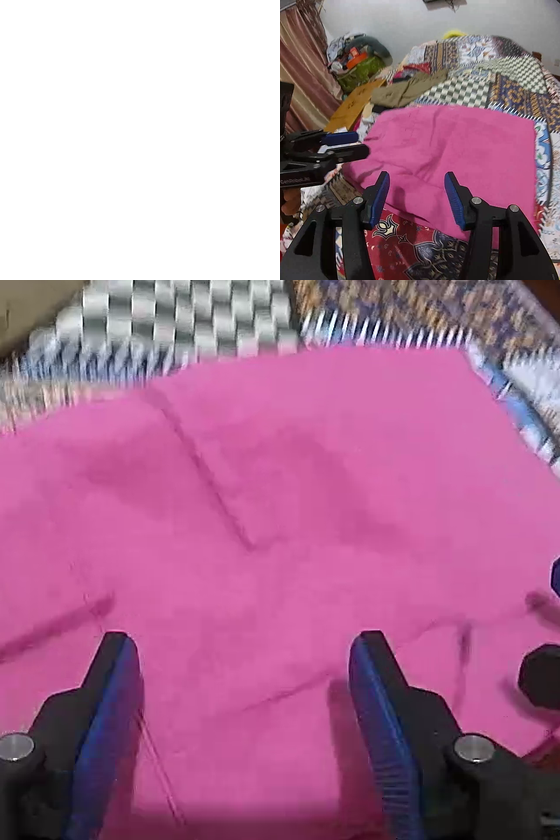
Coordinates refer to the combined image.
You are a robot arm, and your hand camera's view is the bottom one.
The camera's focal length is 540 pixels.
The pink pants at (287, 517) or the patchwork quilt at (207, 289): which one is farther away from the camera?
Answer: the patchwork quilt
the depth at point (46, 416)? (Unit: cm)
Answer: 19.5 centimeters
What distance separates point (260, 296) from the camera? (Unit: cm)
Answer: 33.4 centimeters
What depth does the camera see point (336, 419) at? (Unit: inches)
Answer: 9.2 inches
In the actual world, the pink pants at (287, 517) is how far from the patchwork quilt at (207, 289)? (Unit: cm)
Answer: 20.6 centimeters
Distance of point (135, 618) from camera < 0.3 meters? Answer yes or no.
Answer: yes
